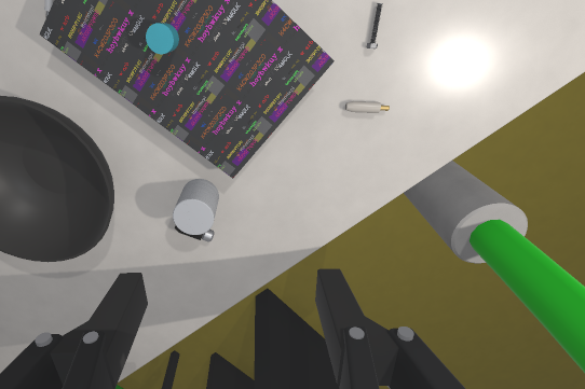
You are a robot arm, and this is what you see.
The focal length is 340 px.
would 50 centimetres of forward travel leave the gripper short of the book
(Y/N)
N

my fingertips and the plug at (366, 107), less than 10 centimetres apart? (Y/N)
N

Is my end effector aligned on the cylinder at (196, 207) inside 3.8 centimetres? (Y/N)
N

How far does the TCP still need to travel forward to reach the level of the cylinder at (162, 38), in centimeters? Answer in a sentence.
Looking down the gripper's axis, the fingertips are behind the cylinder at (162, 38) by 21.9 centimetres.

